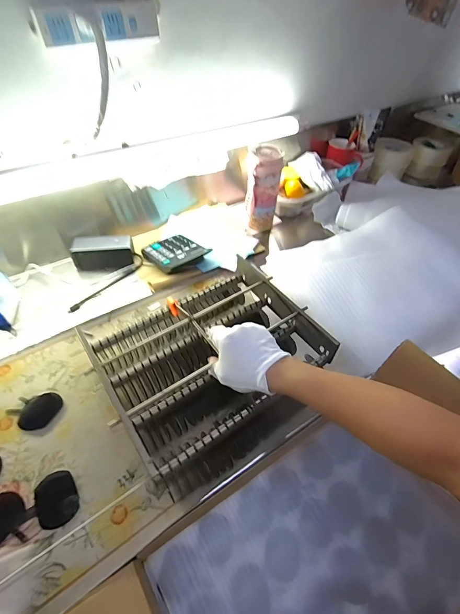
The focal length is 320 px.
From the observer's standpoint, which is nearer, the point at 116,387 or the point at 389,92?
the point at 116,387

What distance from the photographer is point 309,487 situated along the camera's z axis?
1.663ft

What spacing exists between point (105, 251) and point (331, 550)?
2.227 feet

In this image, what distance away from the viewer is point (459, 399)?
44.0cm

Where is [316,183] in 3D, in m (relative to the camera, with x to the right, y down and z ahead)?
(0.239, -0.341, 0.891)

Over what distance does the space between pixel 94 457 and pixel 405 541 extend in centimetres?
45.8

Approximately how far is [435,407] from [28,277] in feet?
2.536

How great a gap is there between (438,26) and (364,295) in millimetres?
913

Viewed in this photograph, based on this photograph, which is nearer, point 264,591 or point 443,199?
point 264,591

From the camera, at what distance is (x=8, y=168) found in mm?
574

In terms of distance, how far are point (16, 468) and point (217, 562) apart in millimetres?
300

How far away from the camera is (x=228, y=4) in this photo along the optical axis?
0.624 metres

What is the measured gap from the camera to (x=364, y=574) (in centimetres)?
43.9

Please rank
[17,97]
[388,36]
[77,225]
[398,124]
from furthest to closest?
[398,124] > [388,36] > [77,225] > [17,97]

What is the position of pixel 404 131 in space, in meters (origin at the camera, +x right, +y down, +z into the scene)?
(0.671, -0.673, 1.235)

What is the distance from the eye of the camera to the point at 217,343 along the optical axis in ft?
1.415

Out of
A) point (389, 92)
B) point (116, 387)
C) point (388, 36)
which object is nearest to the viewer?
point (116, 387)

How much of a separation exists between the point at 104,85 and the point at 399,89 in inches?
40.56

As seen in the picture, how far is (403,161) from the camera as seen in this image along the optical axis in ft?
3.548

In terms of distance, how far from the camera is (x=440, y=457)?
12.21 inches

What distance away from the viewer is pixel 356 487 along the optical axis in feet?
1.657

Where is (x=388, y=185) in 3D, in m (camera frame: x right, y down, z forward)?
(0.511, -0.389, 1.036)

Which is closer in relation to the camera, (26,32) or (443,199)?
(26,32)
